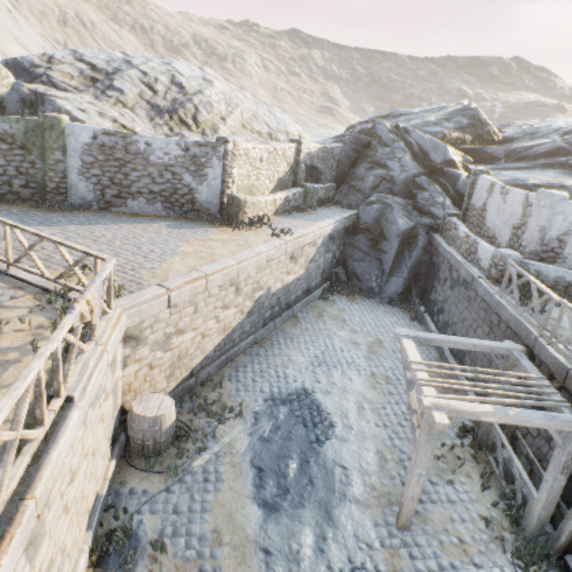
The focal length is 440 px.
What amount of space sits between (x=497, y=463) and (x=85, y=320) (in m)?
10.3

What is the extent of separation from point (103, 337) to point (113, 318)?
0.77 m

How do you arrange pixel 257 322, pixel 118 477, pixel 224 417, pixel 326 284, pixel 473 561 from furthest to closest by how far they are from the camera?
pixel 326 284
pixel 257 322
pixel 224 417
pixel 118 477
pixel 473 561

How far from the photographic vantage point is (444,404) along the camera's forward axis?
8.03 metres

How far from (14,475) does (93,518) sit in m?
3.81

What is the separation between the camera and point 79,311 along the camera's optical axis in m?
6.95

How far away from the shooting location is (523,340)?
37.3 ft

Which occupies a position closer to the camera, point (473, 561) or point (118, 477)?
point (473, 561)

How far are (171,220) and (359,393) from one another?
937 centimetres

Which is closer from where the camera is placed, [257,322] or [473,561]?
[473,561]

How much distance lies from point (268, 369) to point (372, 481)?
16.4 ft

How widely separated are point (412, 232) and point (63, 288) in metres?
15.7

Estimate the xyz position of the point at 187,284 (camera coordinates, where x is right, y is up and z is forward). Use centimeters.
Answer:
(-247, 6, 1124)

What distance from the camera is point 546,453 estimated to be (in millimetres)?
9766

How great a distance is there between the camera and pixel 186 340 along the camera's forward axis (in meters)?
11.9

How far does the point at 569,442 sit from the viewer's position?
26.6 ft

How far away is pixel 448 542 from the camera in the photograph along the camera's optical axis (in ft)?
29.4

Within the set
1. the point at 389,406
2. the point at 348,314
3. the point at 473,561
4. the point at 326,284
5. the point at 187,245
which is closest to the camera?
the point at 473,561

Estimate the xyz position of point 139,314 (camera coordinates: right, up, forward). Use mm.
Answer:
(-3209, -611, 9900)

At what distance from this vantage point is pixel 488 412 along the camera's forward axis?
7952 mm

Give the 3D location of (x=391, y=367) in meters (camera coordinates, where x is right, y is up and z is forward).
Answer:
(3.65, -2.79, 15.00)

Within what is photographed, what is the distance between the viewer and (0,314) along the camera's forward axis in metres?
8.86

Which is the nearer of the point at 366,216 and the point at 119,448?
the point at 119,448
